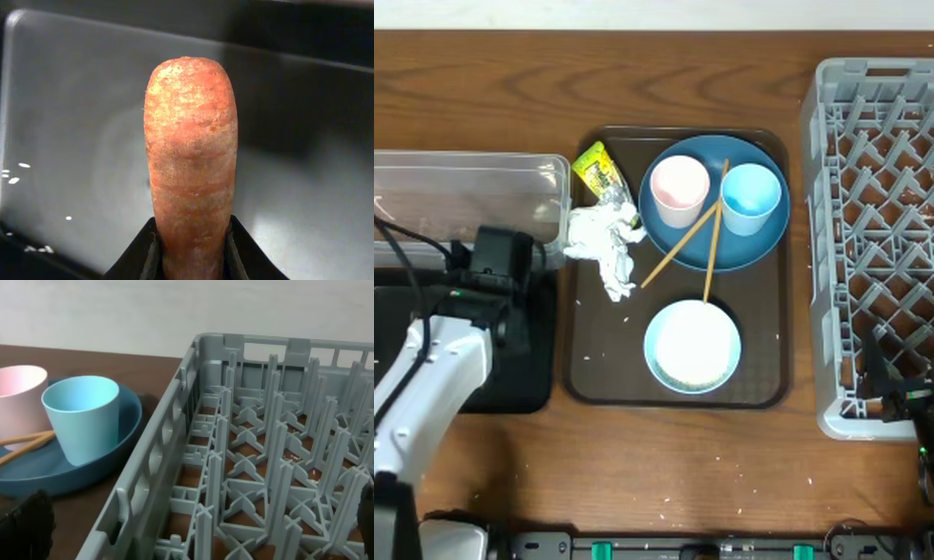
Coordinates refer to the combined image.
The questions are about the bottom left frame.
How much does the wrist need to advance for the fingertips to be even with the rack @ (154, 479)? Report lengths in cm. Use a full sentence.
The approach depth from the fingertips to the rack @ (154, 479) is about 12.7 cm.
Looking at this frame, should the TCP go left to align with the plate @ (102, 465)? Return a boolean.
true
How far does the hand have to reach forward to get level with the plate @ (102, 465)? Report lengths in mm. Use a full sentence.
Only counting the approach direction, the plate @ (102, 465) is forward of the fingertip plane by 176 mm.
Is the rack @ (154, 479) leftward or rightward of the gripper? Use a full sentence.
Relative to my fingers, the rack @ (154, 479) is on my left.
